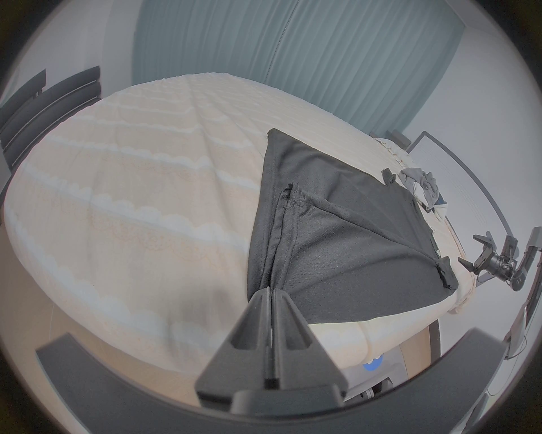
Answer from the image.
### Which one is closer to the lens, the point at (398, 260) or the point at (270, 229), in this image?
Going with the point at (270, 229).

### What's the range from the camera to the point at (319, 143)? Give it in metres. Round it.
Approximately 0.34 m.

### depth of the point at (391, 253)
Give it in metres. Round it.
About 0.17 m from the camera.

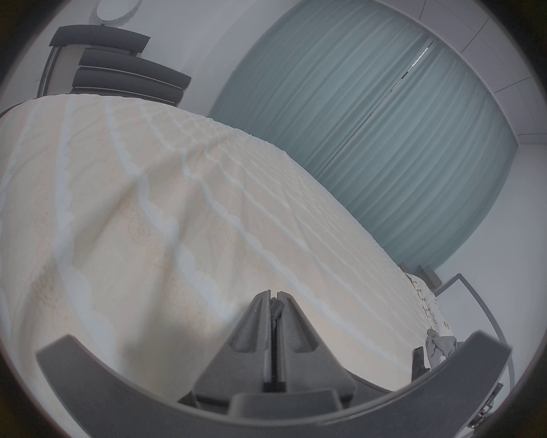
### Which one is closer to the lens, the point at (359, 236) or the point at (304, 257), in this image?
Going with the point at (304, 257).

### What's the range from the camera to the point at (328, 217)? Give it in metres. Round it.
Approximately 0.47 m.

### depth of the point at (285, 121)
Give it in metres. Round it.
About 1.34 m from the camera.

